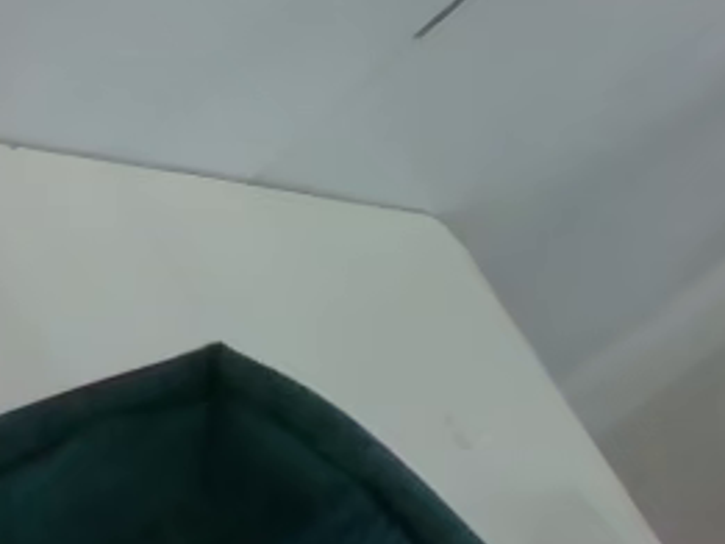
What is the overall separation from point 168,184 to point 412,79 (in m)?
0.125

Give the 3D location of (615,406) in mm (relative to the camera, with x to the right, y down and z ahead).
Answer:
(235, 126, 1585)

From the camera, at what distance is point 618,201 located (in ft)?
3.462

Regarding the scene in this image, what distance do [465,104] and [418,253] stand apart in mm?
100

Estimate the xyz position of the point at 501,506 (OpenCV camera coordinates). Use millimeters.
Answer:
(61, 103, 744)

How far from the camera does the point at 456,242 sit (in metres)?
0.926

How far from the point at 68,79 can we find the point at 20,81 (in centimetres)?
2.0

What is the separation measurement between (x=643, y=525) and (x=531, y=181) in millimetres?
201

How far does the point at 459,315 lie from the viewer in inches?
33.65

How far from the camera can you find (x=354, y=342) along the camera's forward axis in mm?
735

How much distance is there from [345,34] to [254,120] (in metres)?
0.056

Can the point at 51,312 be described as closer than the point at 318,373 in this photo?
Yes

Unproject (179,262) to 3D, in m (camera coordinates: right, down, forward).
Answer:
(-0.071, -0.004, 0.657)

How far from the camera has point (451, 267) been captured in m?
0.893

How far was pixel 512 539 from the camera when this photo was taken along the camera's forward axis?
28.86 inches

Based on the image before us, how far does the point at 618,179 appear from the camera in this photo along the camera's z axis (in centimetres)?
101.7

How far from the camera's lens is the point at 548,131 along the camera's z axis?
887 millimetres

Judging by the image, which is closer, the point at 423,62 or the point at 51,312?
the point at 51,312

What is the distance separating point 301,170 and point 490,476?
16.2 centimetres

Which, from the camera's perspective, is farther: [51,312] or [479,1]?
[479,1]

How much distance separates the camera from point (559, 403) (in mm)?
894
